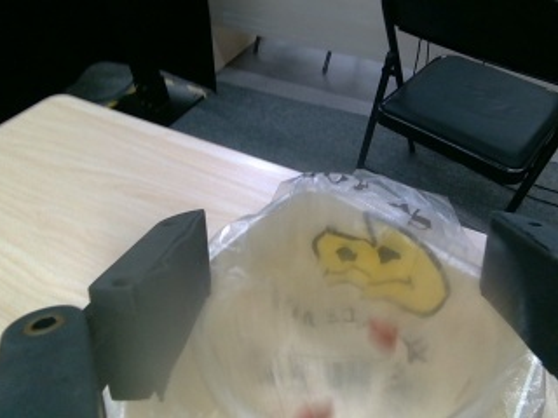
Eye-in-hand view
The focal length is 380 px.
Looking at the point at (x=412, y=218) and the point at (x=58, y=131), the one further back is the point at (x=58, y=131).
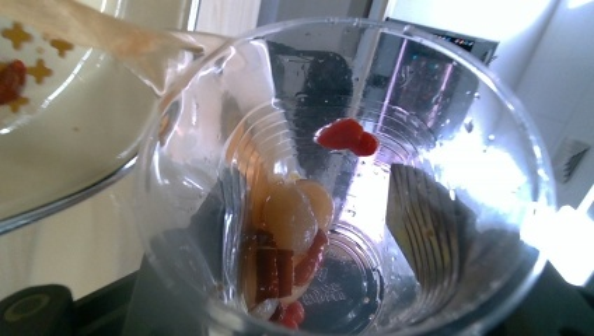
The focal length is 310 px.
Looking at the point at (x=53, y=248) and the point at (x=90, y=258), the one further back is the point at (x=90, y=258).
